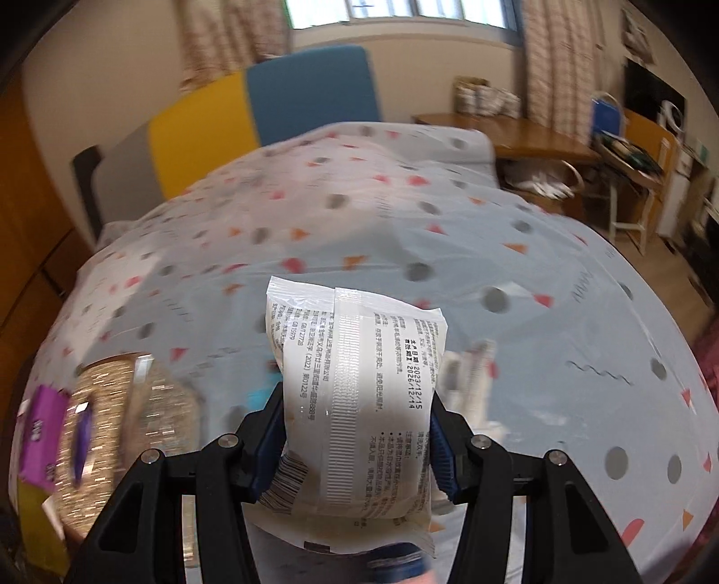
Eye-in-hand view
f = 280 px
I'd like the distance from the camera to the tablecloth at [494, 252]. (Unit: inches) 12.3
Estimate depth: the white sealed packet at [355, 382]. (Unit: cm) 9.4
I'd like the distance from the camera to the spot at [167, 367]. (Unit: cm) 28.7
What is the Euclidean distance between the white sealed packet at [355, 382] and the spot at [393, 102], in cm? 117.6
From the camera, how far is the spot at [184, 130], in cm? 61.3
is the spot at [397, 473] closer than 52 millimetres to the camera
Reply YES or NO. NO
